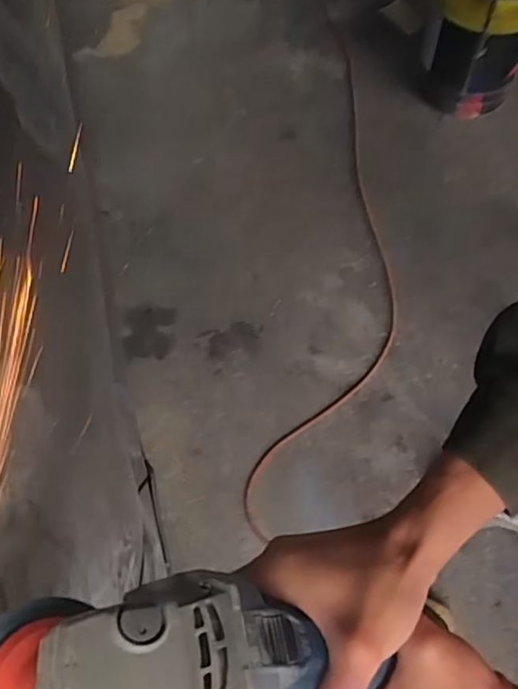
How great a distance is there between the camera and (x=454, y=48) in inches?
62.35

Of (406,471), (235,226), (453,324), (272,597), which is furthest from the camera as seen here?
(235,226)

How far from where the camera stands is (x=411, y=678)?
0.321m

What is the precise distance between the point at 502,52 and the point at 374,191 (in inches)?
18.09

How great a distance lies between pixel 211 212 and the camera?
1452mm

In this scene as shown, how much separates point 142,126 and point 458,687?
1648 mm

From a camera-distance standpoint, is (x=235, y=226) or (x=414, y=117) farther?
(x=414, y=117)

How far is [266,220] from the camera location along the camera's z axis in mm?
1476

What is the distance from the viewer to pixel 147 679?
0.822 ft

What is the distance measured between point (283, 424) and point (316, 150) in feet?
2.587

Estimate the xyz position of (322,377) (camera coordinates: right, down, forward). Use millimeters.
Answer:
(138, 71, 1272)

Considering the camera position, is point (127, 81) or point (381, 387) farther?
point (127, 81)

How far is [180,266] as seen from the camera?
4.567 feet

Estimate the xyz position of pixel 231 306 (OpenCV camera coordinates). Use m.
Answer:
(-0.063, -0.086, 1.349)

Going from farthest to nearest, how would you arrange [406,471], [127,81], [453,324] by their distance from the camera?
[127,81], [453,324], [406,471]

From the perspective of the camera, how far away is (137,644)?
0.842 ft

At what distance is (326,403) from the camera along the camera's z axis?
1.255 metres

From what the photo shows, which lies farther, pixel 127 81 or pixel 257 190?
pixel 127 81

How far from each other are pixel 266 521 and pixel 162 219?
30.06 inches

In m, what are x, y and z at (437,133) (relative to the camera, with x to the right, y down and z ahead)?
(0.505, -0.598, 1.658)

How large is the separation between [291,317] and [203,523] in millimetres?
481

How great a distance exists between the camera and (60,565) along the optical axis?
0.381m

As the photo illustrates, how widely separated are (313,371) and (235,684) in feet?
3.406
